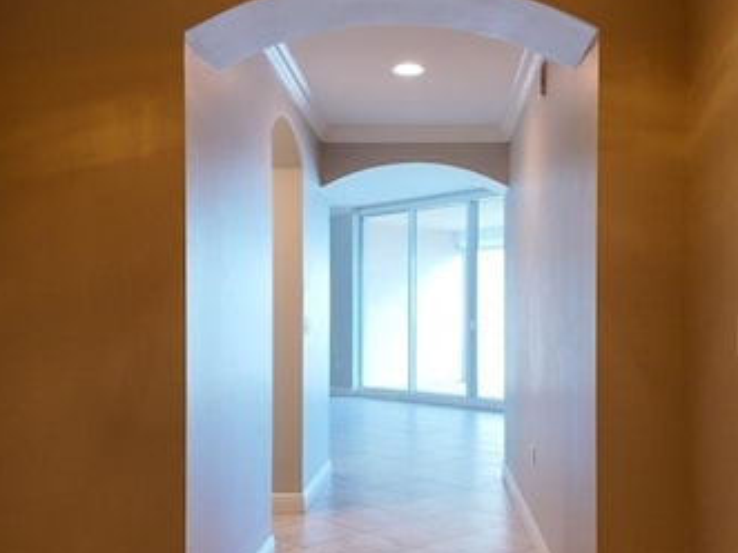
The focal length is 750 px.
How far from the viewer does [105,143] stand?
244 centimetres

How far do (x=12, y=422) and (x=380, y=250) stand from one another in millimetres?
8068

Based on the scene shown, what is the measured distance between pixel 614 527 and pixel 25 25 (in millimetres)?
2421

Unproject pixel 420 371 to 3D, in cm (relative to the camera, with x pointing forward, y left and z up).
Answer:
(993, -70, -127)

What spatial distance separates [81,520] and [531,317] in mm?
2356

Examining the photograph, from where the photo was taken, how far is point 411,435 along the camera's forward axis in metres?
7.30

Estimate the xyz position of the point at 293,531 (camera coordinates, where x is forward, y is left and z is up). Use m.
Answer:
(4.10, 0.41, -1.41)

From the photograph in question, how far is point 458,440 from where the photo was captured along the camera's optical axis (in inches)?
275

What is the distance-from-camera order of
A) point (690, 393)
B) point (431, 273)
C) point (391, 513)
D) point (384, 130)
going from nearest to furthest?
1. point (690, 393)
2. point (391, 513)
3. point (384, 130)
4. point (431, 273)

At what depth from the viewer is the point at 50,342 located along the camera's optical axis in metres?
2.44

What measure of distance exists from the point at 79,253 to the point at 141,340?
34 cm

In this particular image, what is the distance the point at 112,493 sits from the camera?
94.2 inches

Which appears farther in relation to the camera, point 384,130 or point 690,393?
point 384,130

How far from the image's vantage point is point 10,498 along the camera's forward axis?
2.43 meters

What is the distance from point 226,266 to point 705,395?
1.74 metres

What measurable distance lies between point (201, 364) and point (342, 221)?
808 cm

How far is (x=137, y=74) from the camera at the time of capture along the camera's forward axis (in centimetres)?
245

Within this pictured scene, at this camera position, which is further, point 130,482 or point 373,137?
point 373,137

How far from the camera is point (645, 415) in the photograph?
2222 mm

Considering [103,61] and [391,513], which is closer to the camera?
[103,61]

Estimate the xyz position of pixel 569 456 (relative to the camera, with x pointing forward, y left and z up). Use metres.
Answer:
(2.73, -0.75, -0.67)

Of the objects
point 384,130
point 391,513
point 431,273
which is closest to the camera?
point 391,513

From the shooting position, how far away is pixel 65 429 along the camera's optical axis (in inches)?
95.3
